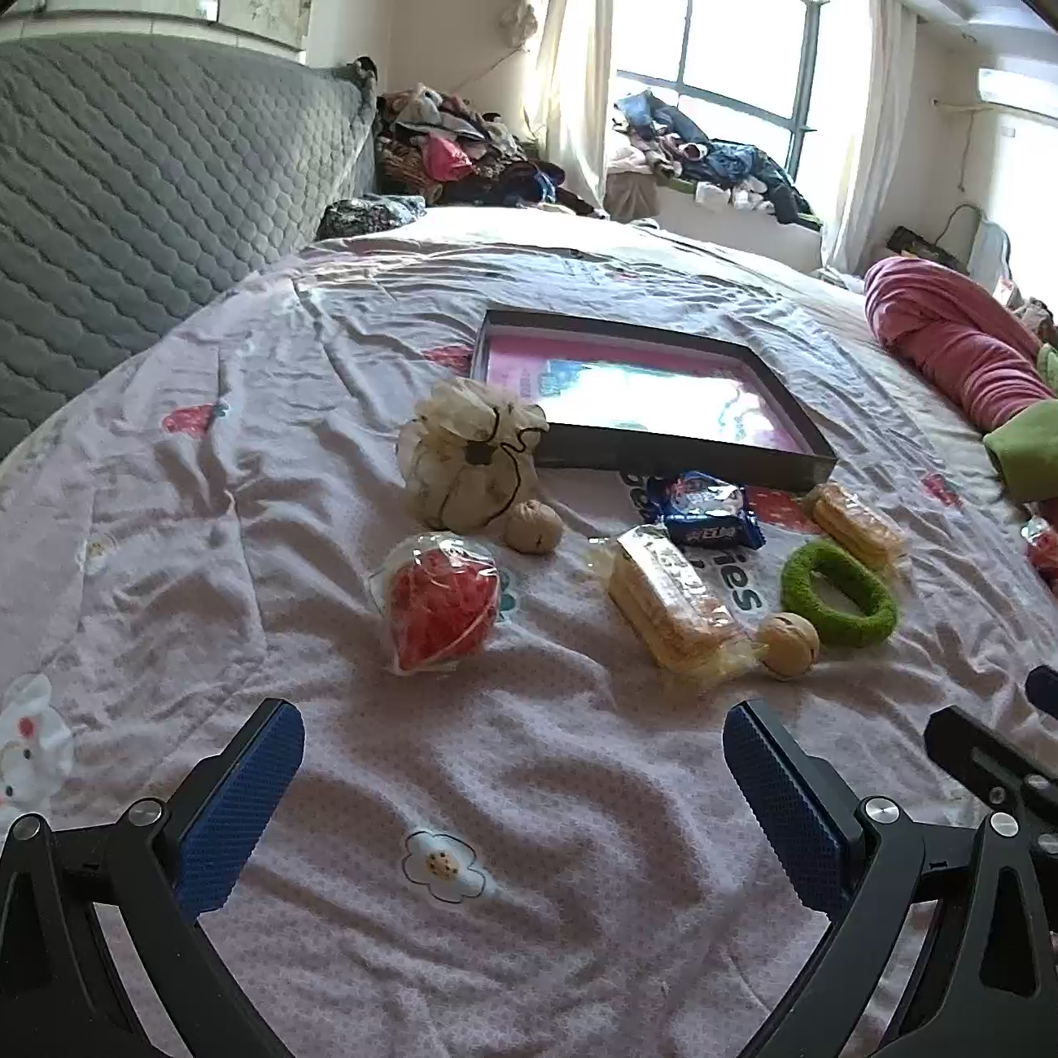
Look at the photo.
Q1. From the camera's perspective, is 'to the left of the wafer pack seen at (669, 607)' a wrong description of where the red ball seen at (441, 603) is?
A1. no

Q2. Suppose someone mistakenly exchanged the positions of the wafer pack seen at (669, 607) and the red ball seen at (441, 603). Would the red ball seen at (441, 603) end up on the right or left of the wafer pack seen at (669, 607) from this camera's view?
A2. right

